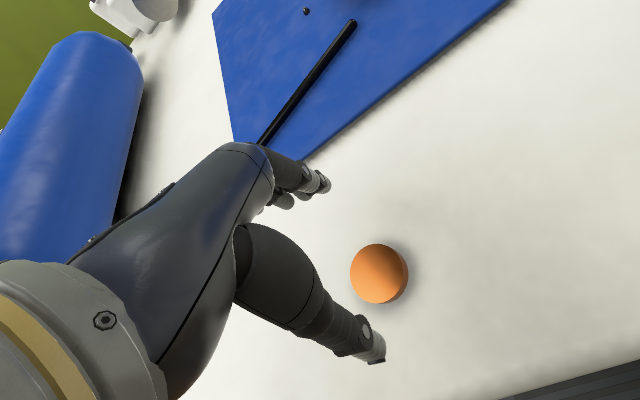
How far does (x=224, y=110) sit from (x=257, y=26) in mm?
160

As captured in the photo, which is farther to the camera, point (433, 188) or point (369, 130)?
point (369, 130)

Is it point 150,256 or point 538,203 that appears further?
point 538,203

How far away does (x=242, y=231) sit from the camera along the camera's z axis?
100mm

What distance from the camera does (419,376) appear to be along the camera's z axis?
0.21m

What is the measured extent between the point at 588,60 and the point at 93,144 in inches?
28.25

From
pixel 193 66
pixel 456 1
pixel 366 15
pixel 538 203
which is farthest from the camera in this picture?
pixel 193 66

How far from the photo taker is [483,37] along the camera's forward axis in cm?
26.3

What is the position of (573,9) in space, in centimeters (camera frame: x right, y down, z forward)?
(19.5, -14.6, 22.5)

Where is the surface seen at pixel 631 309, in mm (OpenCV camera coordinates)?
(169, 59, 159)

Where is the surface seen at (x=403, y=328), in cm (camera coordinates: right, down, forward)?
(6.4, 9.8, 22.4)

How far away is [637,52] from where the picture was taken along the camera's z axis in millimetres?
193

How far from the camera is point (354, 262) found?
0.836ft

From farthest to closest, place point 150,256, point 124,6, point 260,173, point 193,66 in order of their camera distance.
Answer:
point 124,6
point 193,66
point 260,173
point 150,256

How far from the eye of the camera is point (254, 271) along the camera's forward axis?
0.313 ft

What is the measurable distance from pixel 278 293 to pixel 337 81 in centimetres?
30.0

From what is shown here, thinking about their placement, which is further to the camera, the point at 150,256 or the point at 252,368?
the point at 252,368

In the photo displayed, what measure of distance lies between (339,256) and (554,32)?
0.826 ft

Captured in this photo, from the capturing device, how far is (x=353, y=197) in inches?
11.46

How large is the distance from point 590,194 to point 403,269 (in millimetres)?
128

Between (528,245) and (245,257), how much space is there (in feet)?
0.63

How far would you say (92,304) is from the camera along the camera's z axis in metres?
0.06

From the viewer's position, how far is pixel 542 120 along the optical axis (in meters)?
0.21
